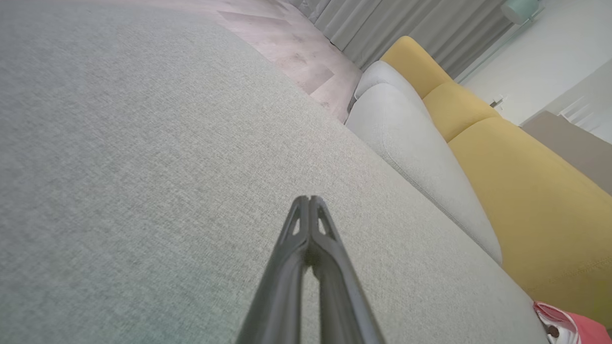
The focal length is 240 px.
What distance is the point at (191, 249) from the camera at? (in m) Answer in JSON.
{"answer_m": 0.134}
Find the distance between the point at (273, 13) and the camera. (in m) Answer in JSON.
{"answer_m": 2.314}
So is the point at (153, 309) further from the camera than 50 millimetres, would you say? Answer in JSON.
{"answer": true}
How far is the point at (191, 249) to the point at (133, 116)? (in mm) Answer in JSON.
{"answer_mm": 103}
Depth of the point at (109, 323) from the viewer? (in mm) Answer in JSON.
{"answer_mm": 97}
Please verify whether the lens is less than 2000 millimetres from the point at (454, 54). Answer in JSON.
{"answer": false}
